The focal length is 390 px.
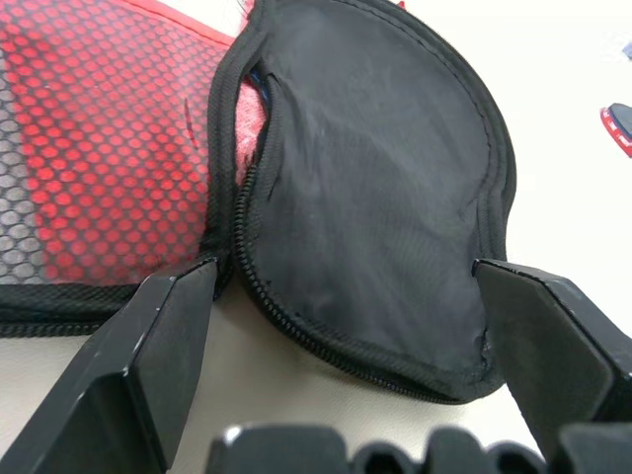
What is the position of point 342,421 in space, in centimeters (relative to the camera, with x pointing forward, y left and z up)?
(11.9, -0.8, -5.5)

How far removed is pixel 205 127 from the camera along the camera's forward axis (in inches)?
4.81

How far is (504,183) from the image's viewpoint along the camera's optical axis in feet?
0.679

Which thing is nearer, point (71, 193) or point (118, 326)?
point (118, 326)

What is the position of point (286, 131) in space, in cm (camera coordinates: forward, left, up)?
(14.2, 1.1, 4.0)

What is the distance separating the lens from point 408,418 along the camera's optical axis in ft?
0.424

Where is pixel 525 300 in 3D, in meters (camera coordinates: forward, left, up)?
(0.080, -0.043, -0.012)

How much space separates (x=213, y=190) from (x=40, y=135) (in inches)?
1.84

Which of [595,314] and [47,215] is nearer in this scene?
[595,314]

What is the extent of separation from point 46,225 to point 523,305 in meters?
0.111

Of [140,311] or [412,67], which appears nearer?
[140,311]

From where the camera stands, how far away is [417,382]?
12.3 centimetres

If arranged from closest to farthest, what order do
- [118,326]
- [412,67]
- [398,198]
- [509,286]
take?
1. [118,326]
2. [509,286]
3. [398,198]
4. [412,67]

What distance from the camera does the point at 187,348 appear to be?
0.256 feet

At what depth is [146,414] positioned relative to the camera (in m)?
0.061

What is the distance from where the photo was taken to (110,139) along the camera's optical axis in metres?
0.108

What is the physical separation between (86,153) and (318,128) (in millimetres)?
84

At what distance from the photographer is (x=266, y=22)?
167 millimetres

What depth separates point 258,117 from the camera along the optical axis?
5.39 inches

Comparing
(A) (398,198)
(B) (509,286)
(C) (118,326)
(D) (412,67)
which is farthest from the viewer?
(D) (412,67)

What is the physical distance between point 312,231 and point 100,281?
65 mm

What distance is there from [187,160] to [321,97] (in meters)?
0.086

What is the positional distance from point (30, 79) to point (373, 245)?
11.7cm
